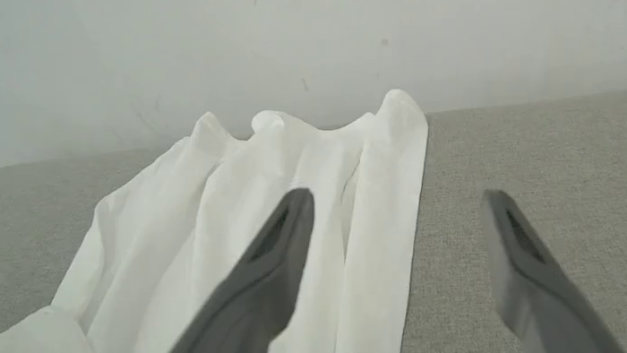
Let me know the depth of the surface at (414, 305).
~28.0 centimetres
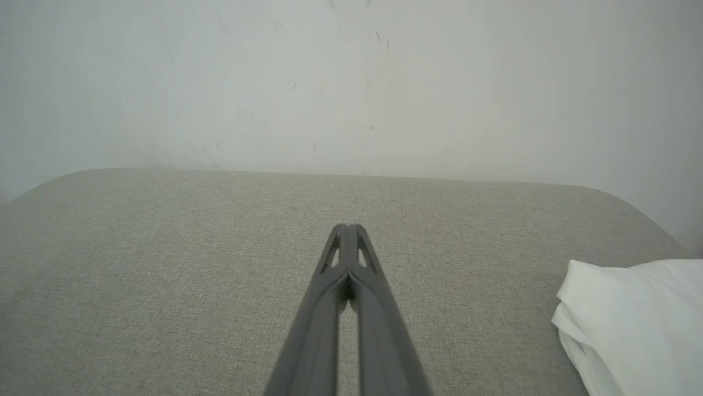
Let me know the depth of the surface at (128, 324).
~23.1 centimetres
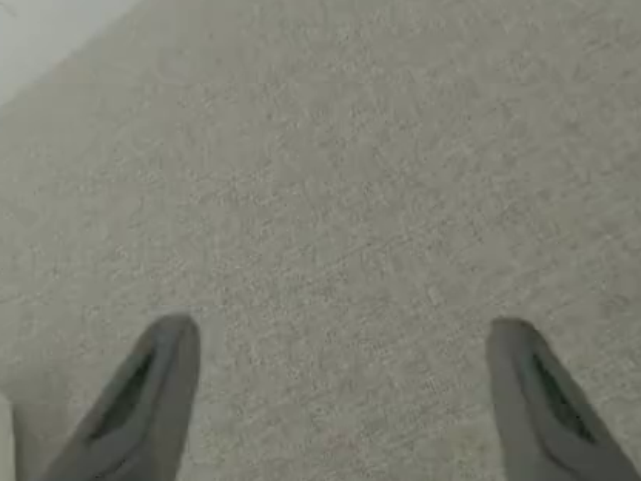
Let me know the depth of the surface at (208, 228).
~27.7 centimetres
